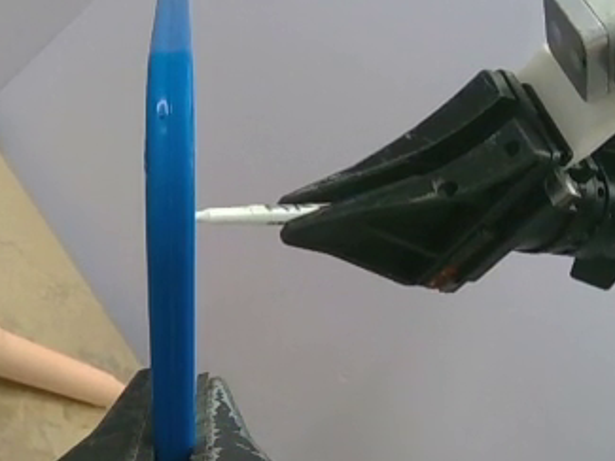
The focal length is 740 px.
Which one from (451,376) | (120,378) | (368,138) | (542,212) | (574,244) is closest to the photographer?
(542,212)

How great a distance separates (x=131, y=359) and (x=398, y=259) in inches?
19.83

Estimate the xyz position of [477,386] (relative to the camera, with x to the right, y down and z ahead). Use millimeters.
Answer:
(178, 165, 793)

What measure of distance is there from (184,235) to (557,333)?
75.5cm

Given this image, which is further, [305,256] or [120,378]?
[305,256]

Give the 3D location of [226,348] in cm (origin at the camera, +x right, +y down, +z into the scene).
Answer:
(-9.6, 13.8, 85.2)

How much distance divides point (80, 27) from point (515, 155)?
75.9cm

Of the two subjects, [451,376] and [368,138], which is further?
[368,138]

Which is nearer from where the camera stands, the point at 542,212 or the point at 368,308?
the point at 542,212

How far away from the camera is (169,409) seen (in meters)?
0.098

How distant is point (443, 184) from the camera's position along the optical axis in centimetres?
35.3

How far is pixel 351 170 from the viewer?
0.369 meters

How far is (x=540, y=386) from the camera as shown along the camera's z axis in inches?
30.73

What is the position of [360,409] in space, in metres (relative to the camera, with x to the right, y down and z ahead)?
(0.057, 0.197, 0.812)

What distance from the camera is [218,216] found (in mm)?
346

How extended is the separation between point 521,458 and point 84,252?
55.6cm

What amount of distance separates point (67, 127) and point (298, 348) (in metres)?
0.413

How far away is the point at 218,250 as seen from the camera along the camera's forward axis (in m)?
0.870

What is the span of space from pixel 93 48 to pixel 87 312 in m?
0.360

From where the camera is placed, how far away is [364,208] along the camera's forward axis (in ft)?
1.174

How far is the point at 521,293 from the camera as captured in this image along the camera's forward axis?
0.798 m

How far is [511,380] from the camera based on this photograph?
0.787 meters

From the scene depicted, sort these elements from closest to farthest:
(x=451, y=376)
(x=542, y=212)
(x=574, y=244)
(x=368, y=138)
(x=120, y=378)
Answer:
1. (x=542, y=212)
2. (x=574, y=244)
3. (x=120, y=378)
4. (x=451, y=376)
5. (x=368, y=138)
